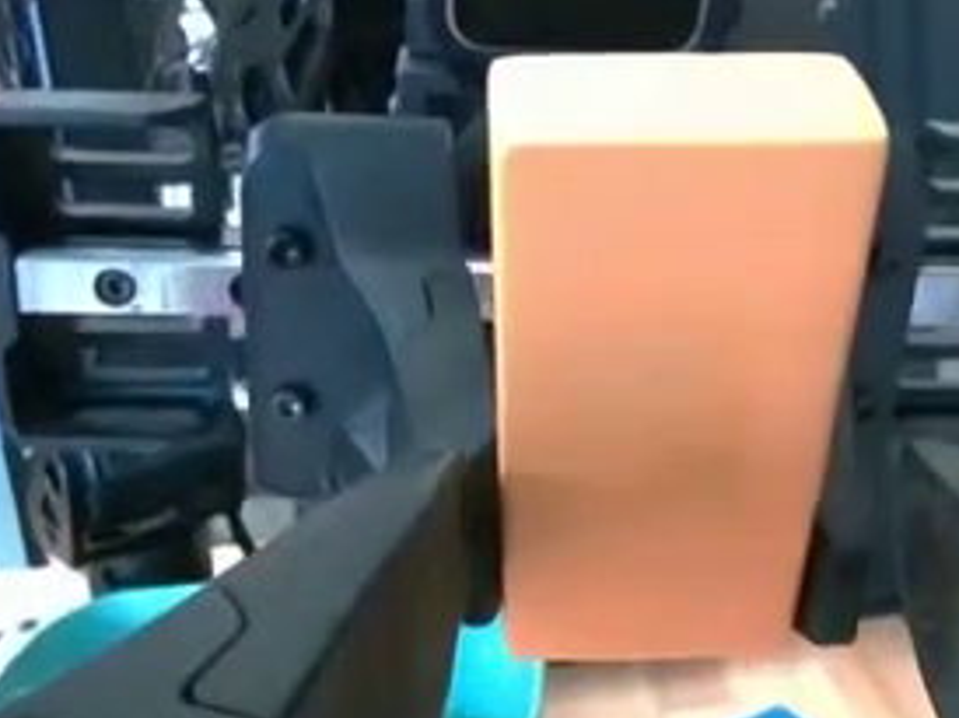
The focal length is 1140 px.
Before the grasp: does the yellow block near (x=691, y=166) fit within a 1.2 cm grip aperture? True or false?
false

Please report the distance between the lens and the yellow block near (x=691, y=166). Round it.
9 cm

